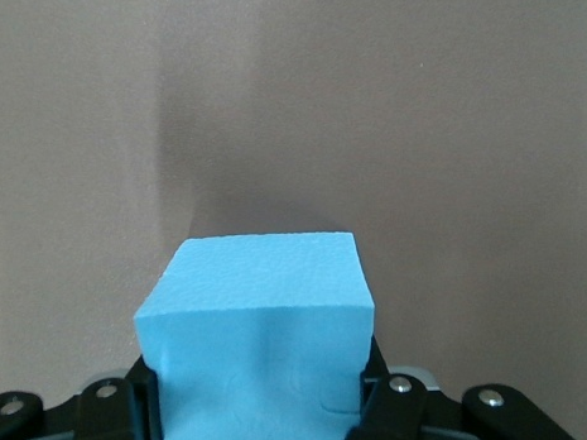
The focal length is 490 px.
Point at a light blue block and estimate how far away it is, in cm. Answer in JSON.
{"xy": [254, 324], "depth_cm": 12.1}
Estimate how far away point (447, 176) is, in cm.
17.5
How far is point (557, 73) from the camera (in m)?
0.169
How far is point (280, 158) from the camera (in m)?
0.174
